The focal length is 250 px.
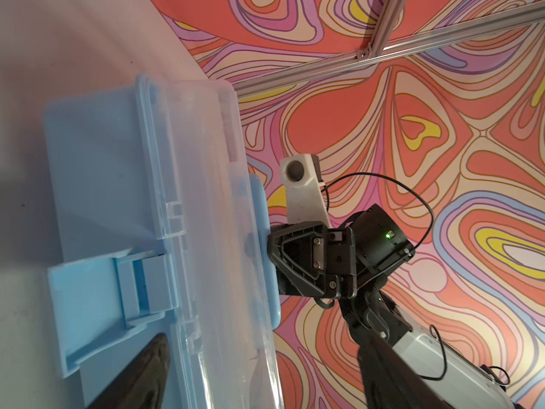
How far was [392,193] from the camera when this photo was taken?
2.309ft

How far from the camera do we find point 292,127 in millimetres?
755

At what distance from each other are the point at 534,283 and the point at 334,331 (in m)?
0.505

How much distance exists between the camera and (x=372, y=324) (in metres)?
0.304

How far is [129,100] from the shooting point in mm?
131

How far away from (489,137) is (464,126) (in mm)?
65

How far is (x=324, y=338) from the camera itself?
71.8 cm

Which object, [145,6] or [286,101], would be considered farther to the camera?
[286,101]

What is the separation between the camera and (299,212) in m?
0.282

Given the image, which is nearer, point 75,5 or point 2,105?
point 2,105

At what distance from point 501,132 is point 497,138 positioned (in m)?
0.015

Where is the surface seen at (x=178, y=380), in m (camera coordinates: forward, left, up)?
(0.136, 0.053, -0.091)

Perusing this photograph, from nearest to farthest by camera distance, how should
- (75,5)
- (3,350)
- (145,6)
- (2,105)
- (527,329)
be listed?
1. (3,350)
2. (2,105)
3. (75,5)
4. (145,6)
5. (527,329)

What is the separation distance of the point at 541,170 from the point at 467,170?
166 millimetres

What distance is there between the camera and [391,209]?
2.304 ft

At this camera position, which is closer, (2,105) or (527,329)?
(2,105)

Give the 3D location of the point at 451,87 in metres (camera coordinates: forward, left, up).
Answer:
(0.698, -0.483, 0.297)

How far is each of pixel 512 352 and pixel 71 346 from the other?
3.030ft

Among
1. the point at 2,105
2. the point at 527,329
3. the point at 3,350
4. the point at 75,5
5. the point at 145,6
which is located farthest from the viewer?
the point at 527,329

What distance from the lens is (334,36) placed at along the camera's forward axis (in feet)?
2.123

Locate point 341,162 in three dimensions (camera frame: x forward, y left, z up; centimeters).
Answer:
(72.9, -19.6, 11.2)

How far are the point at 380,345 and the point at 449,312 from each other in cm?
75.9

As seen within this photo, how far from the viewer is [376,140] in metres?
0.718
